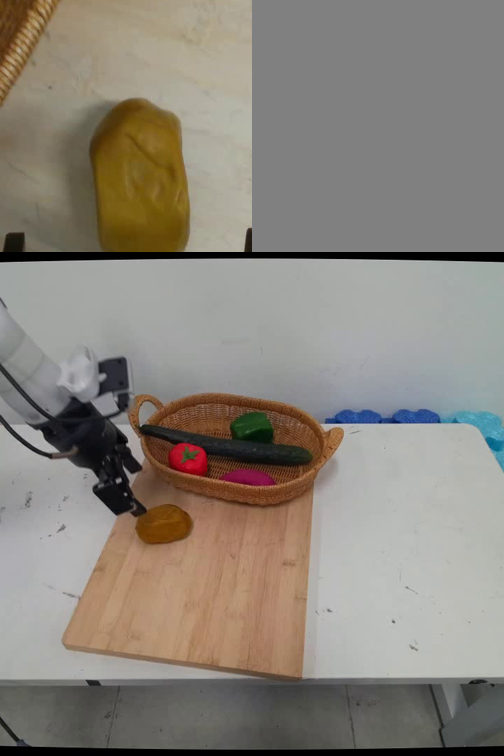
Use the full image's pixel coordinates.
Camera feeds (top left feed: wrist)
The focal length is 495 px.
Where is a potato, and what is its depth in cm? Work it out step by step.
Pixel: (142, 186)
Opposite edges: (95, 192), (187, 182)
Size in pixels = sqrt((187 - 95)^2 + (192 - 182)^2) = 93 px
Real size: about 4.5 cm
Depth = focal length * real size / size in pixels = 495 * 4.5 / 93 = 24.0 cm
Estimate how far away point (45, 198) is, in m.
0.288
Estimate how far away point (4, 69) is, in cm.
22.2
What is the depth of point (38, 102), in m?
0.293
